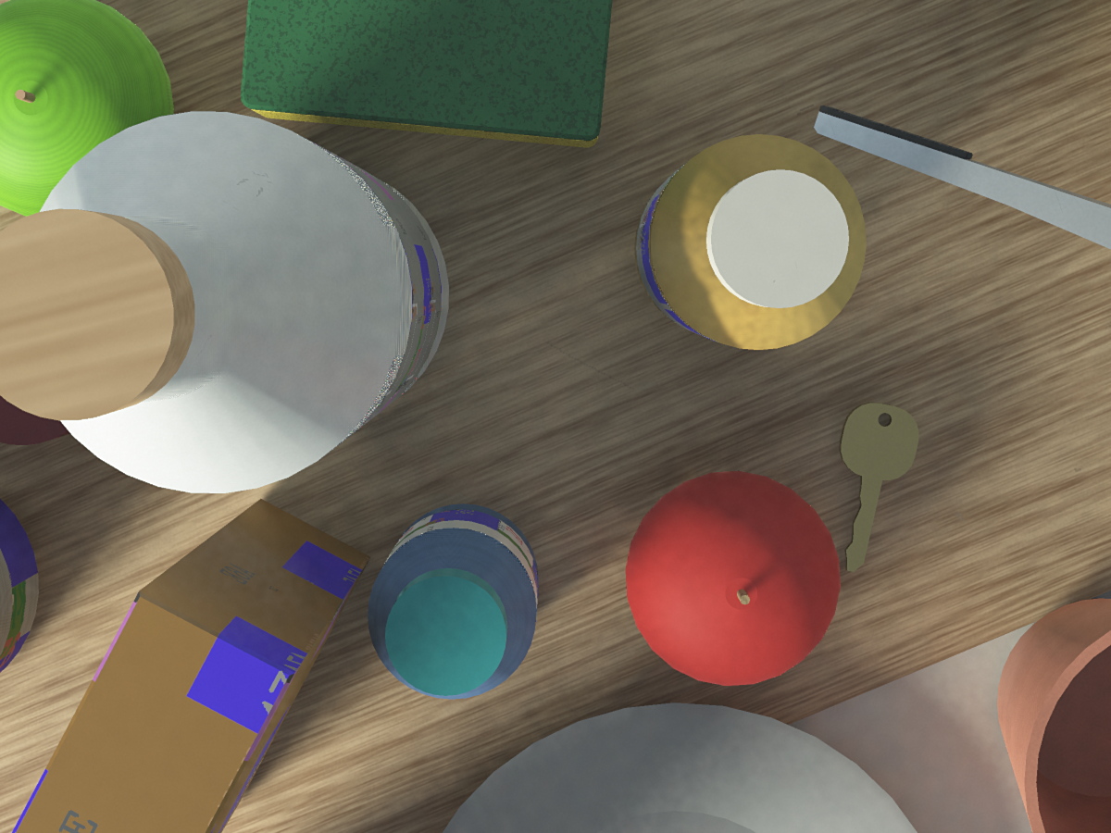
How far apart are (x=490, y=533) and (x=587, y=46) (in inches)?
5.29

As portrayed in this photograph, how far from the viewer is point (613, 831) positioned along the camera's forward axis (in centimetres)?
59.0

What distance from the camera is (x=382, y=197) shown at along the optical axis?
1.472ft

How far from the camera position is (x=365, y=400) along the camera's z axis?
0.396 metres

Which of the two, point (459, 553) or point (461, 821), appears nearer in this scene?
point (459, 553)

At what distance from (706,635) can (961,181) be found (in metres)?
0.150

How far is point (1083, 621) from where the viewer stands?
1.761ft

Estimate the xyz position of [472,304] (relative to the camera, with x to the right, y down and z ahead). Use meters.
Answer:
(-0.024, -0.033, 0.583)

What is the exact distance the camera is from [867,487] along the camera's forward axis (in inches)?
22.98

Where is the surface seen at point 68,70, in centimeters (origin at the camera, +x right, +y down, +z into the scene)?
(-12.7, -9.0, 52.3)

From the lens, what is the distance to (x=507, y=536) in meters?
0.551

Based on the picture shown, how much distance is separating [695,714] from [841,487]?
3.12 inches

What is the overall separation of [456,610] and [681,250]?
0.106 meters

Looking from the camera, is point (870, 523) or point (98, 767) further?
point (870, 523)

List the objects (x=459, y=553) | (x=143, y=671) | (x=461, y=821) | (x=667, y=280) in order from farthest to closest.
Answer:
(x=461, y=821), (x=459, y=553), (x=667, y=280), (x=143, y=671)

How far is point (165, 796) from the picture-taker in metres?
0.417

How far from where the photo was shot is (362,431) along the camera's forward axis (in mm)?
586
